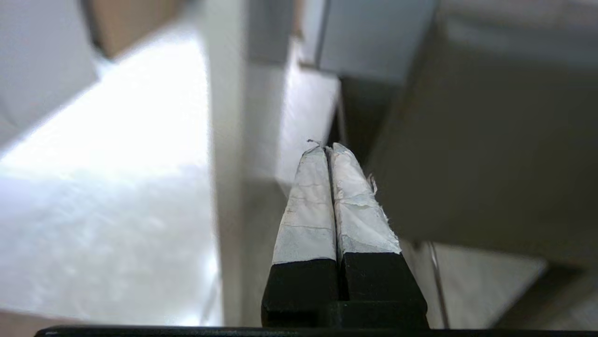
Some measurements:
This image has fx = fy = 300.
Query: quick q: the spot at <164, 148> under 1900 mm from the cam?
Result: Yes.
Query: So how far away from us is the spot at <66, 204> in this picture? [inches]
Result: 39.0 in.
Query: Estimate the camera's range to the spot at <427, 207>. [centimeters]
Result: 35.7 cm.
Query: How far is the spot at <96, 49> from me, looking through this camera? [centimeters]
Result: 181.1 cm.
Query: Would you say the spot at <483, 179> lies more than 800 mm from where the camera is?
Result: No.
